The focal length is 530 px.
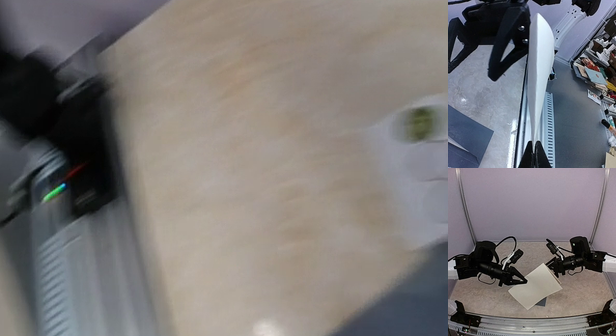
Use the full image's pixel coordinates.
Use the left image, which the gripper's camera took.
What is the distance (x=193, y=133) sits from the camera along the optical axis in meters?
0.517

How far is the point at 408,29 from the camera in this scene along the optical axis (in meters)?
0.435

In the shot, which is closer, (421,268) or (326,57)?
(421,268)

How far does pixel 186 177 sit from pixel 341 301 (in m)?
0.200

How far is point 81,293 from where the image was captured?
483 millimetres

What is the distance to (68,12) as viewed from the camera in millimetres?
706

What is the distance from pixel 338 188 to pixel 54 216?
327mm

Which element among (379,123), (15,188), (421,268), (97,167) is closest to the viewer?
(421,268)

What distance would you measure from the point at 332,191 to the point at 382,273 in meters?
0.079

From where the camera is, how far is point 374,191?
0.374 meters

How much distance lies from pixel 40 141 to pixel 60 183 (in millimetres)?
66

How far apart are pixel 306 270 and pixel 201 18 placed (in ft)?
1.197

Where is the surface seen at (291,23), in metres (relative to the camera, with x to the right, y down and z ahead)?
(0.069, -0.147, 0.524)

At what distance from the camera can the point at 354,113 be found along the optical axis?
42.1 cm

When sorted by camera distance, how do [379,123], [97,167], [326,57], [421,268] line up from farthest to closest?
[97,167] → [326,57] → [379,123] → [421,268]

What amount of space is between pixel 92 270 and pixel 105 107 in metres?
0.208

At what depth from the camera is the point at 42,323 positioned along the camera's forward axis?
0.491 meters

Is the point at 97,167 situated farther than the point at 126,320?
Yes

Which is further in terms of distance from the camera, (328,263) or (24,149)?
(24,149)

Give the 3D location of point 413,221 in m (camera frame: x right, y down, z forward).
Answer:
(0.128, 0.037, 0.346)

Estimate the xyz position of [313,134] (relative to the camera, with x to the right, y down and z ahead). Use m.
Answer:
(0.074, -0.028, 0.434)

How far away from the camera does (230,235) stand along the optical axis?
0.426 metres

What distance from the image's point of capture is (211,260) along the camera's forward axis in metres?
0.424
